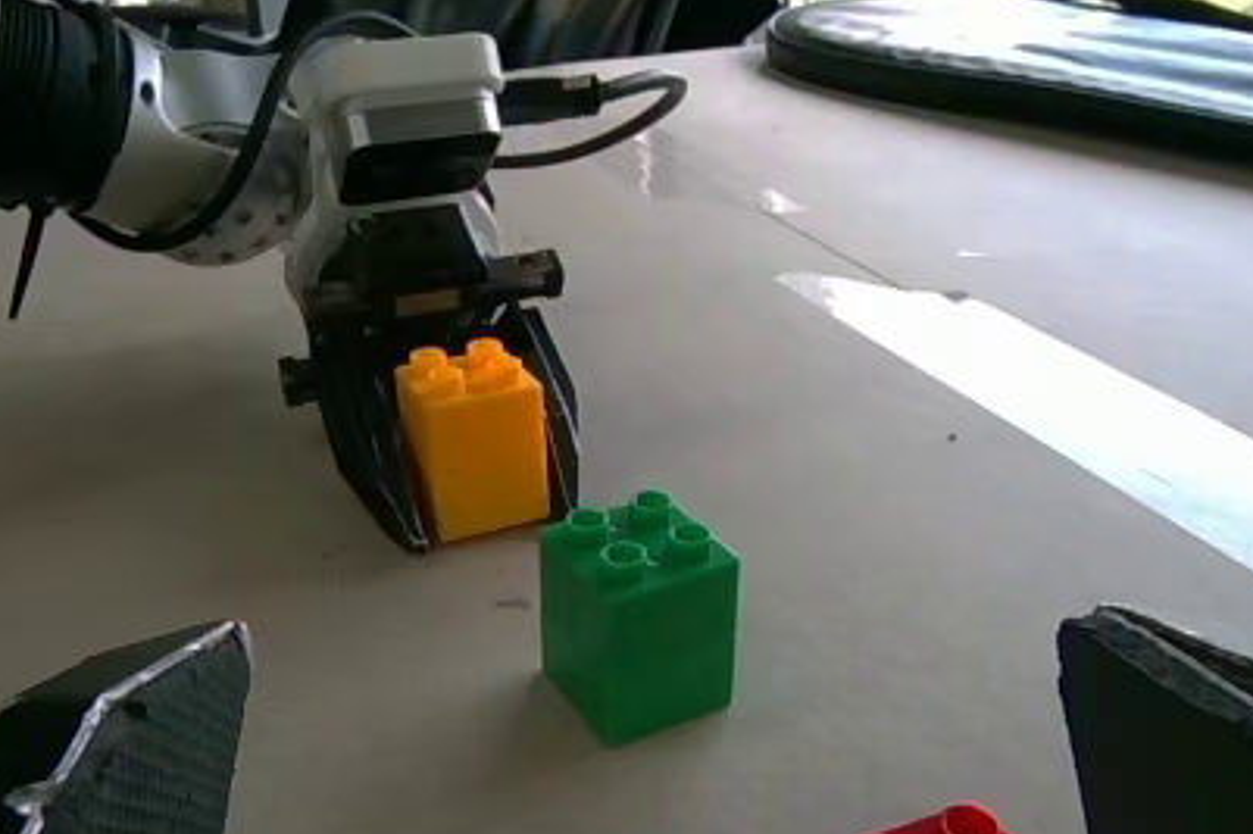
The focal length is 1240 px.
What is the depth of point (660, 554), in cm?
25.9
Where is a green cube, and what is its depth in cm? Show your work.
Pixel: (638, 579)
Edges: (640, 495), (640, 735)
Span in the image = 735 - 495 = 240 px
Actual span ≈ 5.2 cm
Distance = focal length * actual span / span in the image = 1240 * 5.2 / 240 = 26.9 cm
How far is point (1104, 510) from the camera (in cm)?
33.4
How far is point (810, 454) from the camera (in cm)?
36.6
